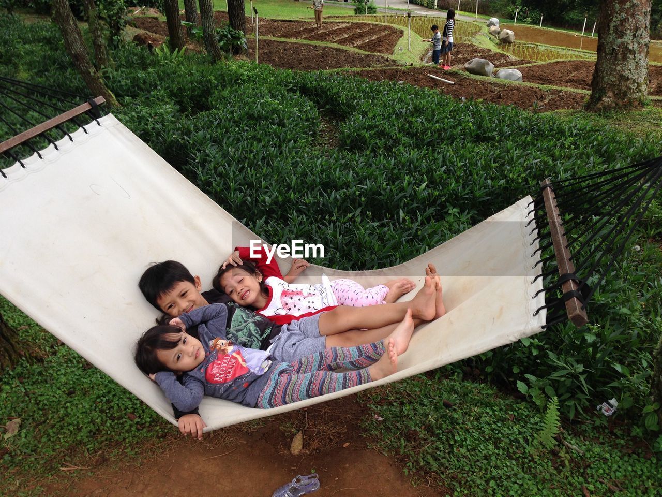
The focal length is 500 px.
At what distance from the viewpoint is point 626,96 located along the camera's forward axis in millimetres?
5281

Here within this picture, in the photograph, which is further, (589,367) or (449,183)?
(449,183)

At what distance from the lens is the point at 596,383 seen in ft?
6.91

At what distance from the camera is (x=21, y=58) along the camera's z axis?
698 centimetres

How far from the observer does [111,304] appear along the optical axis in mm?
1942

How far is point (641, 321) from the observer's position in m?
2.31

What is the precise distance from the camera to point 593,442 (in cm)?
193

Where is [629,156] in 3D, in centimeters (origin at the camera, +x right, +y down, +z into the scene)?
(231, -71, 386)

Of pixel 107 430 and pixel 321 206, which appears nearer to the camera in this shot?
pixel 107 430

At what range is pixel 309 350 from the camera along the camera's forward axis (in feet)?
6.47

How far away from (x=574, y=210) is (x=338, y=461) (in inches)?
91.9

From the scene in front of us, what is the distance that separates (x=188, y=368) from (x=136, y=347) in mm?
219

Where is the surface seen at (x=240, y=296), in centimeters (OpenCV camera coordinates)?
(-41, 21, 224)

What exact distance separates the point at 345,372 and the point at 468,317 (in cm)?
47

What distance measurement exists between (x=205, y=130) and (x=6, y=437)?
284cm

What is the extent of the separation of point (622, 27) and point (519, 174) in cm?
291

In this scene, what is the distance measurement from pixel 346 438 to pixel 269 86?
4.46 m

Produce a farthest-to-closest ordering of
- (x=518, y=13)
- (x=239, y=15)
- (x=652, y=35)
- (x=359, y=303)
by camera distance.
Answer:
(x=518, y=13) → (x=652, y=35) → (x=239, y=15) → (x=359, y=303)

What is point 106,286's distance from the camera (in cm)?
198

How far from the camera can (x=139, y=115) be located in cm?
462

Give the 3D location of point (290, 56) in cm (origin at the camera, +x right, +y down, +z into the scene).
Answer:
(-79, -380, 988)

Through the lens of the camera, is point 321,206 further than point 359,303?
Yes

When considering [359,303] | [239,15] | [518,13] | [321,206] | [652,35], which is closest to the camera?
[359,303]
